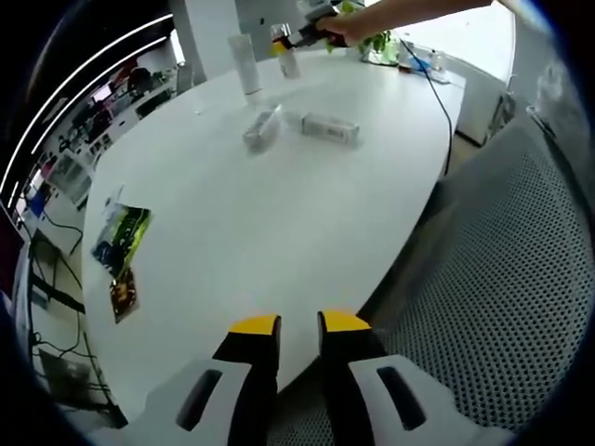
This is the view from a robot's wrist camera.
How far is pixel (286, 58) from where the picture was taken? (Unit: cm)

roughly 33 cm

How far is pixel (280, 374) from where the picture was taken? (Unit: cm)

roughly 12 cm

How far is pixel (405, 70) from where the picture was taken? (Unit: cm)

roughly 59 cm

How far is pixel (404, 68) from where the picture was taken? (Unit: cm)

roughly 59 cm

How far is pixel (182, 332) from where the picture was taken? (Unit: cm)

roughly 14 cm

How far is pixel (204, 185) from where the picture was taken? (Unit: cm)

roughly 25 cm

